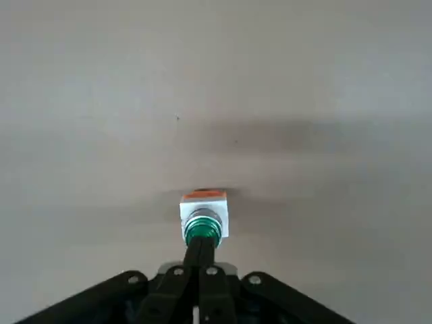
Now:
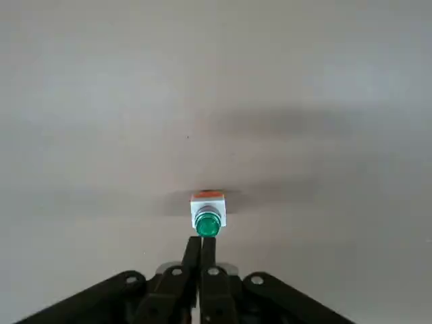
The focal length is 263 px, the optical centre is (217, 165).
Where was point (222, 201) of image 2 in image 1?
[222, 202]
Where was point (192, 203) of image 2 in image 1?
[182, 205]
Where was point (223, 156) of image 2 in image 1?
[225, 142]
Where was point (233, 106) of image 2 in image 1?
[238, 74]
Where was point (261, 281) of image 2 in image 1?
on the gripper
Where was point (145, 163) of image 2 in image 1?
[121, 151]
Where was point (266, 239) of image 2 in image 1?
[282, 254]
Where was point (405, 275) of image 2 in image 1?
out of view
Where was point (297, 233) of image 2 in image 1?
[322, 246]
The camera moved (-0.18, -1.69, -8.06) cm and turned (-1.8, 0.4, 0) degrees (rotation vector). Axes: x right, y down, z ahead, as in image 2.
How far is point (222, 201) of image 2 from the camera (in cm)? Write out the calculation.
In image 1: (222, 202)
Lens distortion: small
Corrected for the turn = (222, 202) rotated by (1.8, -0.4, 0) degrees = (220, 194)
Parallax in y = 194 - 201 = -7 px, too small to triangulate
Depth ≈ 28.5 cm
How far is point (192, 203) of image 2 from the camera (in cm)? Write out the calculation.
In image 1: (182, 205)
Lens distortion: small
Corrected for the turn = (182, 205) rotated by (1.8, -0.4, 0) degrees = (180, 197)
Parallax in x = 180 - 192 = -12 px
Pixels from centre = 180 - 217 = -37 px
Depth = (focal length * move right - pixels from centre * move ahead) / parallax = (263 * (-0.18) - (-37) * (-8.06)) / (-12) = (-47.34 - 298.22) / (-12) = -345.56 / (-12) = 28.8 cm
